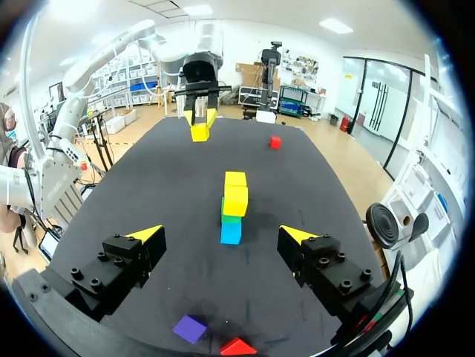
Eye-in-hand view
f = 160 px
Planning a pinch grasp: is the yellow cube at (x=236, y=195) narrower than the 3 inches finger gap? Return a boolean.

True

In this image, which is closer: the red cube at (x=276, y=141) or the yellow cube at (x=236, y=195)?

yellow cube

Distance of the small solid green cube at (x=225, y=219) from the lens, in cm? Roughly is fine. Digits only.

23

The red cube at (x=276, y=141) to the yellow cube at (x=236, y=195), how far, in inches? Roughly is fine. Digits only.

14

